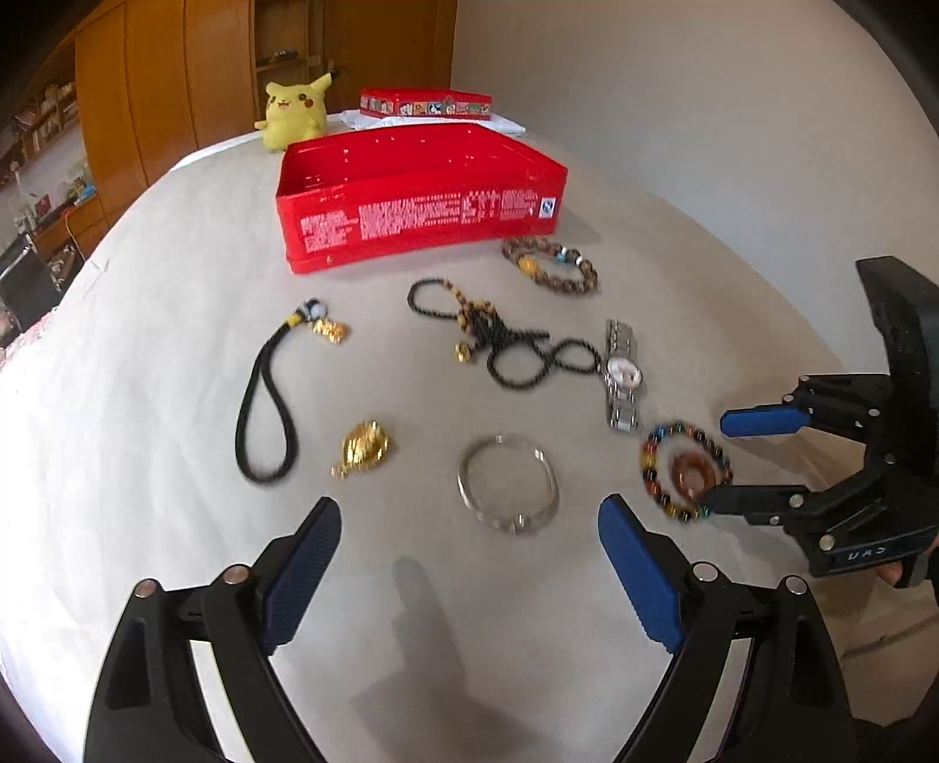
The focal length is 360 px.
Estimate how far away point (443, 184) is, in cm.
23.4
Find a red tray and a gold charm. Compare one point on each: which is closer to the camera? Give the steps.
Red tray: pixel (420, 218), depth ≈ 25.0 cm
Gold charm: pixel (364, 449), depth ≈ 16.1 cm
Comparison: 16.1 < 25.0
Answer: gold charm
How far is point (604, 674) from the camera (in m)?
0.109
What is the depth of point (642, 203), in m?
0.425
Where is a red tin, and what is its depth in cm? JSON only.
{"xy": [426, 106], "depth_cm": 54.9}
